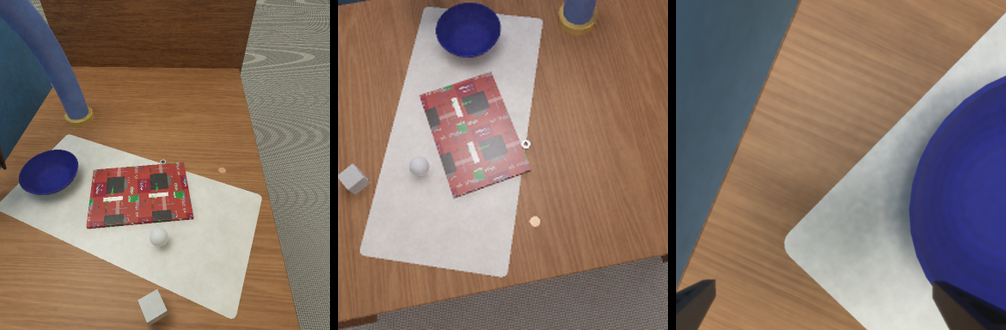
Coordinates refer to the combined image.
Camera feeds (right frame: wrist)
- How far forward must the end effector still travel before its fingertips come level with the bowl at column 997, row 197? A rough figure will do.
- 9 cm
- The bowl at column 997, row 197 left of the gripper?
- nope
